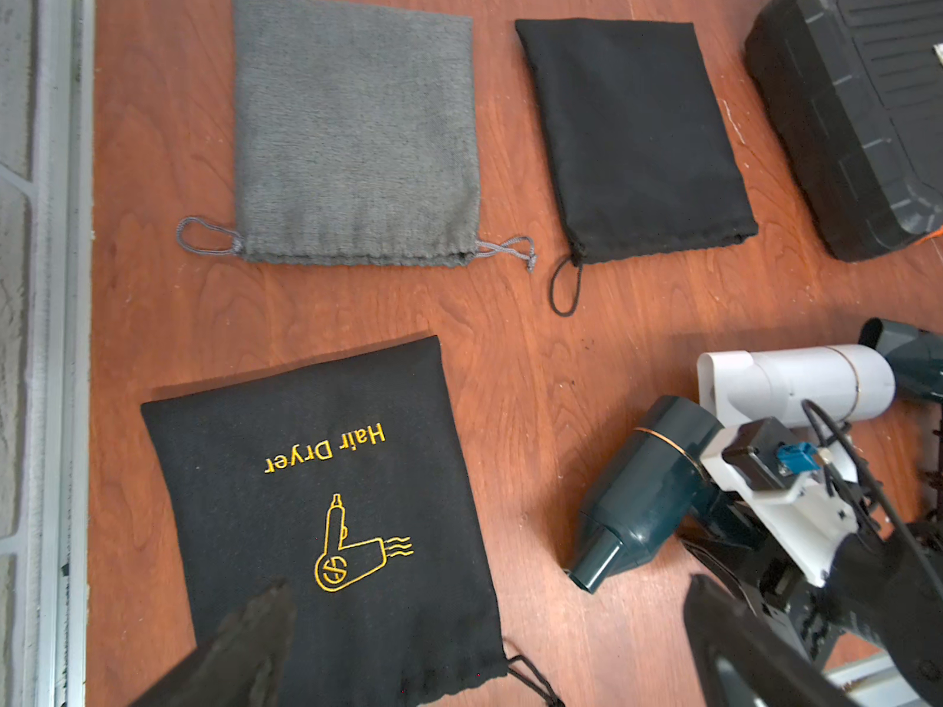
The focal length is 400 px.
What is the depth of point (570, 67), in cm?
38.9
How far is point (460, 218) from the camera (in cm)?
34.3
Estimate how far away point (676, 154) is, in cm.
39.7
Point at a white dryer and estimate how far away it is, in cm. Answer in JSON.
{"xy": [805, 386], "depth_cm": 32.6}
